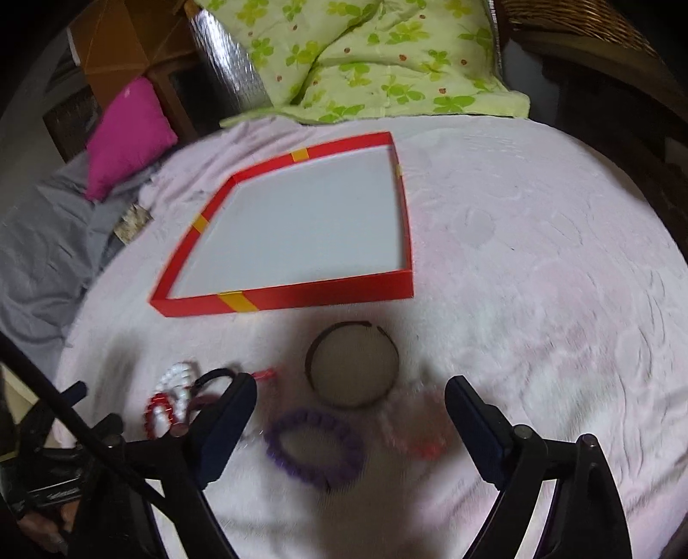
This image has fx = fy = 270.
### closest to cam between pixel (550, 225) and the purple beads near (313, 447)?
the purple beads near (313, 447)

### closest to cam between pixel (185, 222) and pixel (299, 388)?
pixel (299, 388)

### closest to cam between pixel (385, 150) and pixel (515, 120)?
pixel (385, 150)

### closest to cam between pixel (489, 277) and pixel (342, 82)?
pixel (489, 277)

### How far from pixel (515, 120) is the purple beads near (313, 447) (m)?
0.637m

